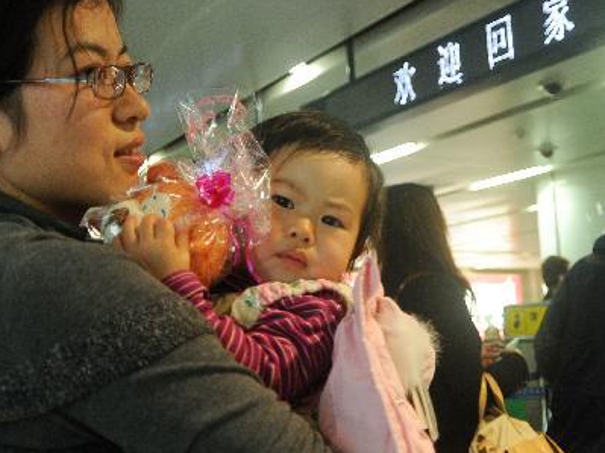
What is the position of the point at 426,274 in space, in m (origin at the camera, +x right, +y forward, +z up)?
(0.37, 2.19, -0.14)

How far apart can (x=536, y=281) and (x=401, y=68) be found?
1959 centimetres

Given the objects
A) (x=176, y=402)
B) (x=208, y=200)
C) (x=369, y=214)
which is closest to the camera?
(x=176, y=402)

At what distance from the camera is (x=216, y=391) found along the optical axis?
2.16 feet

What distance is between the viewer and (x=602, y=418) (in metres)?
2.78

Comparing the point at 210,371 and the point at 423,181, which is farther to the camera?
the point at 423,181

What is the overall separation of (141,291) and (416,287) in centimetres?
156

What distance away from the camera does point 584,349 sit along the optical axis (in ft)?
9.51

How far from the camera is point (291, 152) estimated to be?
4.26 feet

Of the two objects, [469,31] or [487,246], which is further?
[487,246]

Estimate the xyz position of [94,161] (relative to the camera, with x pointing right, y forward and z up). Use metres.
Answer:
(-0.27, 0.95, 0.08)

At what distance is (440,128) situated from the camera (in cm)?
667

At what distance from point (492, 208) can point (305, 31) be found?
772 centimetres

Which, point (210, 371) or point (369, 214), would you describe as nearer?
point (210, 371)

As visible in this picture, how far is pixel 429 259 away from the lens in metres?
2.24

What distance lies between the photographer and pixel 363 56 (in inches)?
192

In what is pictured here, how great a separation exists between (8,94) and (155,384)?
0.47 metres

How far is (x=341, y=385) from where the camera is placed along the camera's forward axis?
0.85 m

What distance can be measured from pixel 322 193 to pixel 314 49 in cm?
375

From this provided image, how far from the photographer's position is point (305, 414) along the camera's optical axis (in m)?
0.97

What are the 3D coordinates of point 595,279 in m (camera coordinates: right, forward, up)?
(1.15, 2.93, -0.21)

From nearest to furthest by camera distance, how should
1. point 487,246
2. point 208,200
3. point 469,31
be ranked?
1. point 208,200
2. point 469,31
3. point 487,246

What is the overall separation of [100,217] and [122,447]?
1.19 feet
